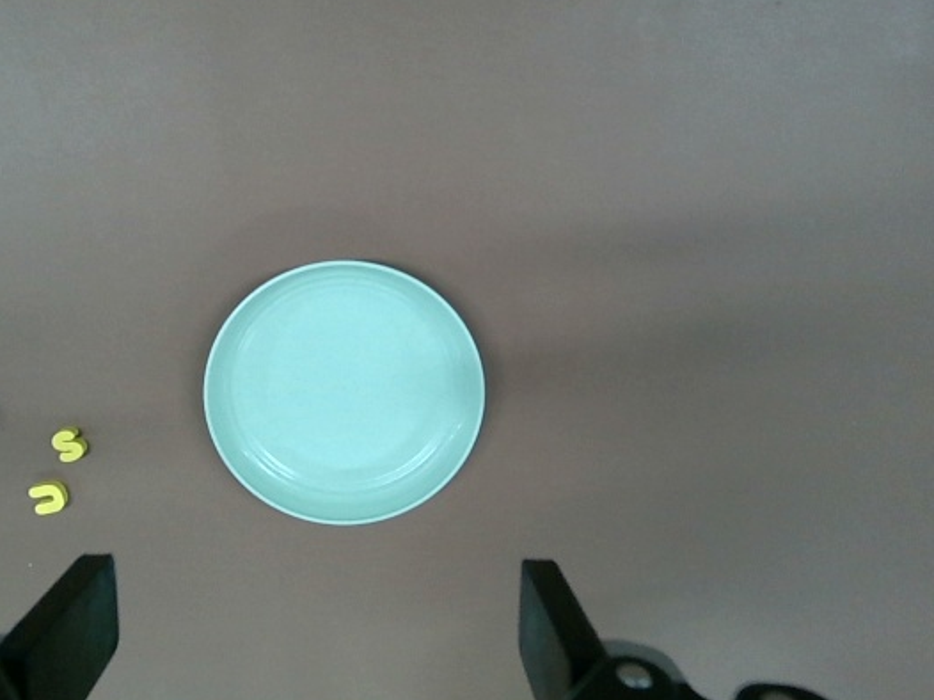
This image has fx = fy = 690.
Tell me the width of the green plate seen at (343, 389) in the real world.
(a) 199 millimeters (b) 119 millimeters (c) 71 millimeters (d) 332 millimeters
(a)

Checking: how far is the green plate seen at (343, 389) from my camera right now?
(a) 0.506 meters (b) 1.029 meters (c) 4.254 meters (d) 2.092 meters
(a)

